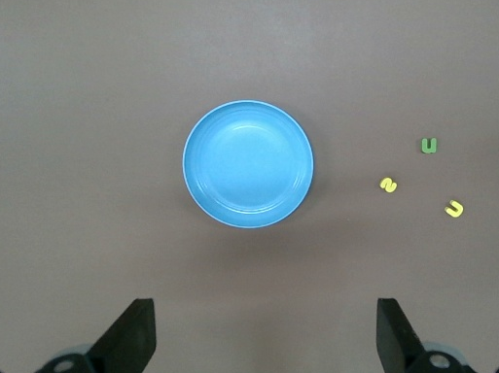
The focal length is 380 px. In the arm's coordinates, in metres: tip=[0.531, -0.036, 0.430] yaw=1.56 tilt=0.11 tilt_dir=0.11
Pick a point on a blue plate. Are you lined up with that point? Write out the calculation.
Blue plate: at (247, 164)
Going straight down, the gripper lands at: (280, 149)
Gap right in the picture ~ -0.053 m
Gap up in the picture ~ -0.024 m
Picture right, in the arm's axes = (cos(yaw), sin(yaw)) = (cos(1.56), sin(1.56)) = (0.011, 1.000)
Picture up, in the arm's axes = (-sin(yaw), cos(yaw)) = (-1.000, 0.011)
Move = gap right * picture right + gap up * picture up = -0.053 * (0.011, 1.000) + (-0.024) * (-1.000, 0.011) = (0.023, -0.053) m
Target = tip + move = (0.531, -0.036) + (0.023, -0.053) = (0.554, -0.089) m
Length of the move = sqrt(0.023**2 + (-0.053)**2) = 0.058 m
Lined up (within 0.02 m)? 0.058 >= 0.02, so no
